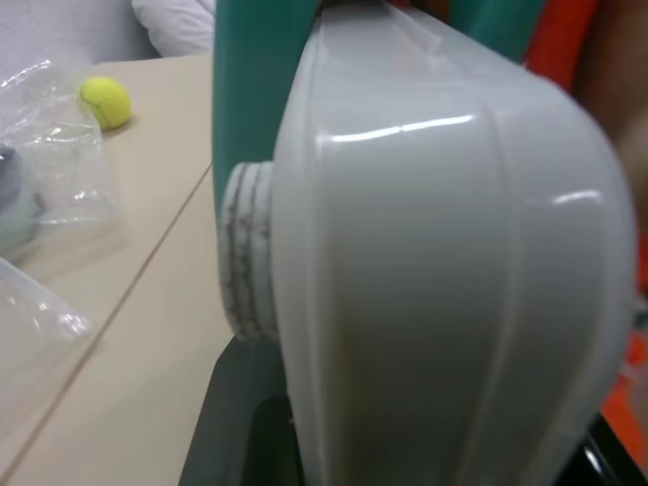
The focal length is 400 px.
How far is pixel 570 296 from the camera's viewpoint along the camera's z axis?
0.169ft

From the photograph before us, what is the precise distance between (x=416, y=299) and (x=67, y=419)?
0.969 ft

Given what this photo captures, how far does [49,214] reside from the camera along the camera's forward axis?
360 mm

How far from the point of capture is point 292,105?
0.065m

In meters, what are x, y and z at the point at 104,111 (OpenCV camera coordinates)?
(-0.260, -0.158, 0.468)

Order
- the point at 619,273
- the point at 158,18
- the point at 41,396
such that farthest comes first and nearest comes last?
the point at 158,18 > the point at 41,396 > the point at 619,273

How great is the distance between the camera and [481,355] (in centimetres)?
5.4

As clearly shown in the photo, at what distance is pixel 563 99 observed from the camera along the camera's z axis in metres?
0.059

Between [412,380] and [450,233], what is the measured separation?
0.070ft

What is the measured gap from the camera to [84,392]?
0.268 m

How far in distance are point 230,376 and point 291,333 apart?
0.021m

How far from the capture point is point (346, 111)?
0.199 feet

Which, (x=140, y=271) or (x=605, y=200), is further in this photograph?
(x=140, y=271)

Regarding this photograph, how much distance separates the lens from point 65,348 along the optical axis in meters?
0.290

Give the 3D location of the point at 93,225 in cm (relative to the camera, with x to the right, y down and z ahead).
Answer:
(-21.8, -1.8, 37.5)

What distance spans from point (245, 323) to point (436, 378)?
0.029 m

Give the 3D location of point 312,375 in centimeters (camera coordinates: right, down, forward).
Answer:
(-0.2, 1.9, 5.7)

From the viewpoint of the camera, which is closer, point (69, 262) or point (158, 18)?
point (69, 262)

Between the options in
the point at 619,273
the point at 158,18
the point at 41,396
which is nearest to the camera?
the point at 619,273

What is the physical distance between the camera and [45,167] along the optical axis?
393 mm

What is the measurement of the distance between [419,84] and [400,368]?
0.045 meters

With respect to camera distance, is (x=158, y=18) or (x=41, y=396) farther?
(x=158, y=18)

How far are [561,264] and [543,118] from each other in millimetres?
21
